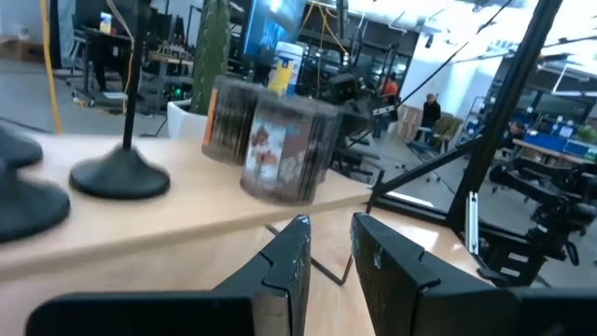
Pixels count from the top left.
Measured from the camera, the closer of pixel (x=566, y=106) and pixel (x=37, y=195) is pixel (x=37, y=195).
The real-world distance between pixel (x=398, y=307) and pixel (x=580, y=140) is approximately 5106 millimeters.
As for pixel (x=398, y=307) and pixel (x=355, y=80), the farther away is pixel (x=355, y=80).
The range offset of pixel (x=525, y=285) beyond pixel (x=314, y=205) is 479 millimeters.
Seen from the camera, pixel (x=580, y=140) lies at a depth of 3761 millimeters.
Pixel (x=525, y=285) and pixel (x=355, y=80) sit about 703 millimeters from each other.
